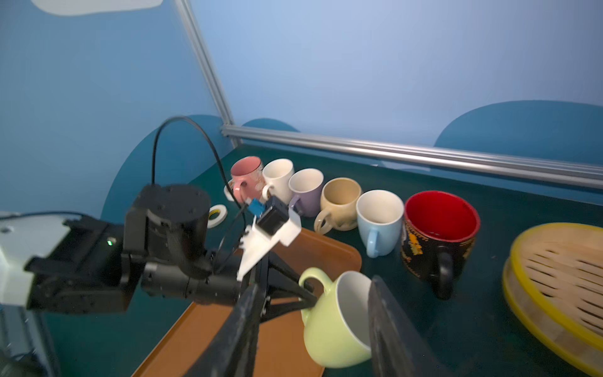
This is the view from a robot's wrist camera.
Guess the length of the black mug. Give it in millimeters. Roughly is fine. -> 147 millimetres
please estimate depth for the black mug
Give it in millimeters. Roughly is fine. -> 395 millimetres
